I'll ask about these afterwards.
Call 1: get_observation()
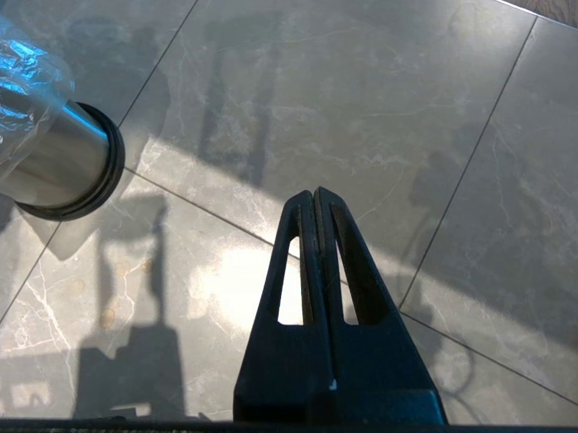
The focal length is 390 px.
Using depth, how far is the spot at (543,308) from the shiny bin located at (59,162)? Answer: 768 millimeters
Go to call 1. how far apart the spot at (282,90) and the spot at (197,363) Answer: 492 millimeters
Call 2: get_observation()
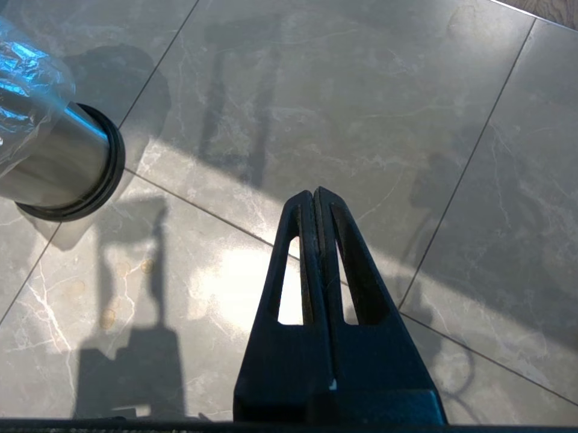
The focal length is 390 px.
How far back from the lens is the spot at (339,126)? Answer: 681 millimeters
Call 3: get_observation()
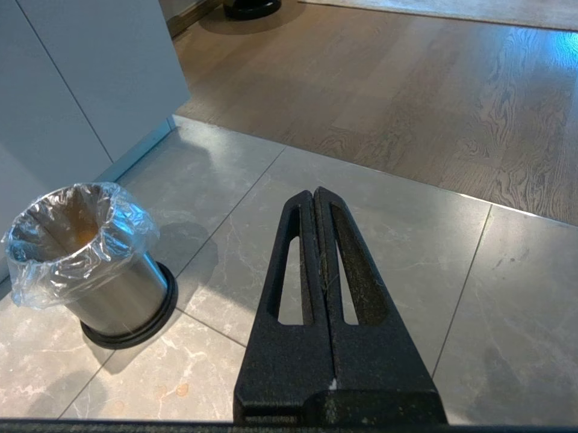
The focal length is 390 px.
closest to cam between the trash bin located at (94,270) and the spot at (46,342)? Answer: the trash bin located at (94,270)
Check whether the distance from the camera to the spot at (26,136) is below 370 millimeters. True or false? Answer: false
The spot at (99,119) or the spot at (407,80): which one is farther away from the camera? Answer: the spot at (407,80)
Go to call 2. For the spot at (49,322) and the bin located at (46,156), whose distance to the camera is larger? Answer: the spot at (49,322)
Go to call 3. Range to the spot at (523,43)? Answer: 1390 millimeters
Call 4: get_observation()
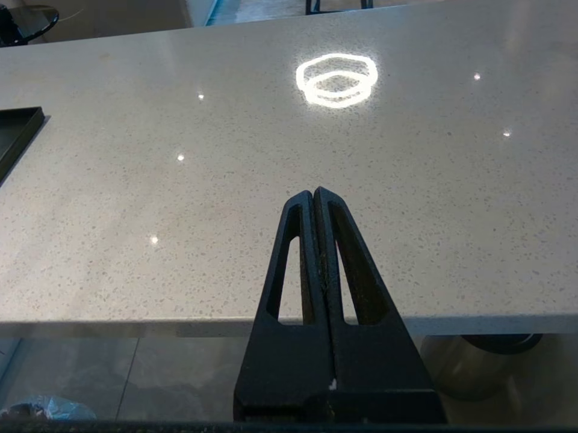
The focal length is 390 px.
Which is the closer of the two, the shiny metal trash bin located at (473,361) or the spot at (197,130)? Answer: the spot at (197,130)
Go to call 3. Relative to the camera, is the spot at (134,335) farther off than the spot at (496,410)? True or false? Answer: true
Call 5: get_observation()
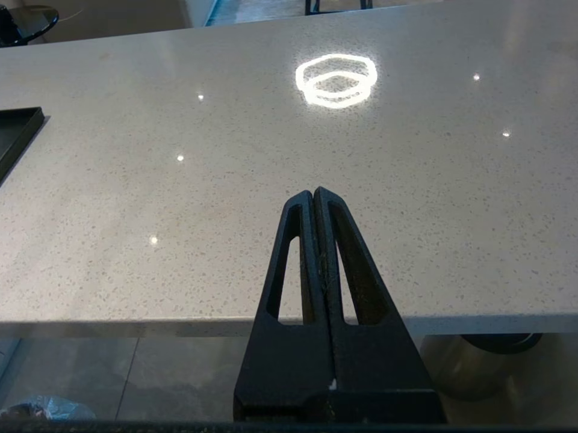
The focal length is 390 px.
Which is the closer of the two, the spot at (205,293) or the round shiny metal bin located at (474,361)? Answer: the spot at (205,293)
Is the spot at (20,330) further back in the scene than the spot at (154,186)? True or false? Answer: false
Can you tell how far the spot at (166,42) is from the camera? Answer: 695 millimeters
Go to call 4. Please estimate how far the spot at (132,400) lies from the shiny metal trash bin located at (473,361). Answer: 896 millimeters
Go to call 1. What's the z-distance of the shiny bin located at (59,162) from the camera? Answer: 562 millimeters
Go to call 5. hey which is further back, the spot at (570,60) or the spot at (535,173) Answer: the spot at (570,60)
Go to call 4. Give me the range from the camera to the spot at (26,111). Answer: 560 millimeters
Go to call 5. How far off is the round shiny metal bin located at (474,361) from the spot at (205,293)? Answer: 740 millimeters
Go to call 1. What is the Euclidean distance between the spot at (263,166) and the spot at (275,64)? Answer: 194 millimeters
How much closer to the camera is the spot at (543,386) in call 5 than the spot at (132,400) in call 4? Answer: 180 millimeters
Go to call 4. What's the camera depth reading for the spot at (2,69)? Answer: 696 millimeters
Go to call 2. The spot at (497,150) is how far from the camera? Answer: 653 millimeters
